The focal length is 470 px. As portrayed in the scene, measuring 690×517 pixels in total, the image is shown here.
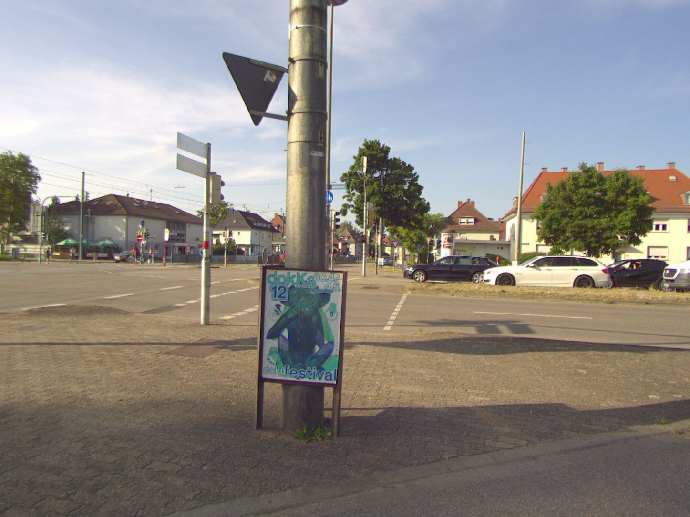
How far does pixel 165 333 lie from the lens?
24.3 feet

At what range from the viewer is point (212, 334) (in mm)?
7509

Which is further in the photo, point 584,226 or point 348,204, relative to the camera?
point 348,204

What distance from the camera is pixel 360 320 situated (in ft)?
32.8

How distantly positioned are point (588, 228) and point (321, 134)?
138 feet

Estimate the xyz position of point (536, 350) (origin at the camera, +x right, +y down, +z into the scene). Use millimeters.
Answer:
(2666, 1250, 6859)

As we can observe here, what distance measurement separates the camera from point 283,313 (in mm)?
3654

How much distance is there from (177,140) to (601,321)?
9.58m

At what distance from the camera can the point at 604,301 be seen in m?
14.9

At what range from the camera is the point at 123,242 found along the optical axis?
6747 cm

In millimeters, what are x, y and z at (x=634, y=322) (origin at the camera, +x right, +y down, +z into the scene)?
(6364, 1370, 10960)

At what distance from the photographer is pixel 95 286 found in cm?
1456

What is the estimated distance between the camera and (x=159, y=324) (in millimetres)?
8247

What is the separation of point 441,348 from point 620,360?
2.27 metres

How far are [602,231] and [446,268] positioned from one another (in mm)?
24448

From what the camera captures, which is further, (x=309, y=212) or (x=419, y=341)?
(x=419, y=341)

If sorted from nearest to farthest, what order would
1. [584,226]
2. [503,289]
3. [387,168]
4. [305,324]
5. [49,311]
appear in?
[305,324]
[49,311]
[503,289]
[584,226]
[387,168]

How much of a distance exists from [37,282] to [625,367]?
16846 mm

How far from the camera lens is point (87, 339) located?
6.66m

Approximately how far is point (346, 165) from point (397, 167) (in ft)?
20.0

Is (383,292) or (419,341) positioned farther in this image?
(383,292)

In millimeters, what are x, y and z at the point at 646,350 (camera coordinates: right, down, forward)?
(4407, 1310, 7312)

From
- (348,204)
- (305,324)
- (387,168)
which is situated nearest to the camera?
(305,324)
